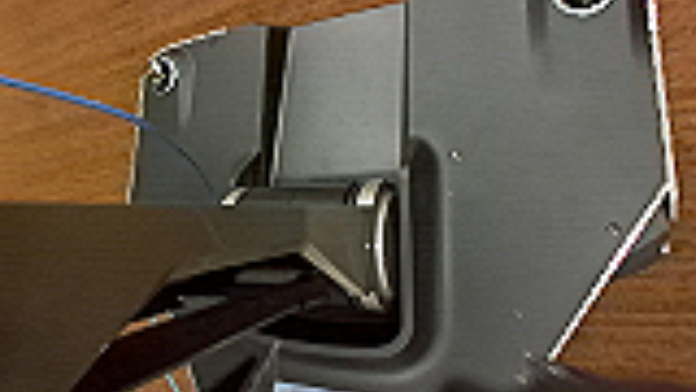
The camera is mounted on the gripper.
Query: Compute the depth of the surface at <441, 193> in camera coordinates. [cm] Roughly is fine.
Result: The z-distance from the camera to the surface at <441, 193> is 39 centimeters.
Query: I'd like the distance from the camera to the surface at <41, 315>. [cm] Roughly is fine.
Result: The surface at <41, 315> sits 12 centimeters from the camera.
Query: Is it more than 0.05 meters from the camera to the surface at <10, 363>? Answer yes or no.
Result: Yes.
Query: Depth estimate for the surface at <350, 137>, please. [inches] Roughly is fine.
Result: Looking through the camera, the surface at <350, 137> is about 19 inches away.
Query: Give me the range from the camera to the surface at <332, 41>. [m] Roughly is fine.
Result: The camera is separated from the surface at <332, 41> by 0.53 meters.
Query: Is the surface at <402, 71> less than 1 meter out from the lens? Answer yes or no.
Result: Yes.
